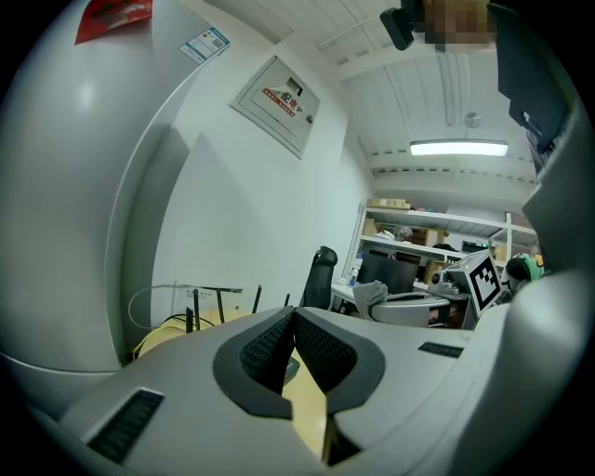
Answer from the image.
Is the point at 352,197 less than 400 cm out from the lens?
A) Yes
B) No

A)

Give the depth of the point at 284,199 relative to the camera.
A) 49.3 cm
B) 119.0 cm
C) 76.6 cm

C)

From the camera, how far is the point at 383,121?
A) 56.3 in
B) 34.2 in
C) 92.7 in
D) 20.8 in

A)

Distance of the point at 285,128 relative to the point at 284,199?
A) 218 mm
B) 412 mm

B)

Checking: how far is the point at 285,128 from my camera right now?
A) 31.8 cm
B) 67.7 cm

B)

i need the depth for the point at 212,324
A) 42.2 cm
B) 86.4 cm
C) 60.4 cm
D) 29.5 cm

A)

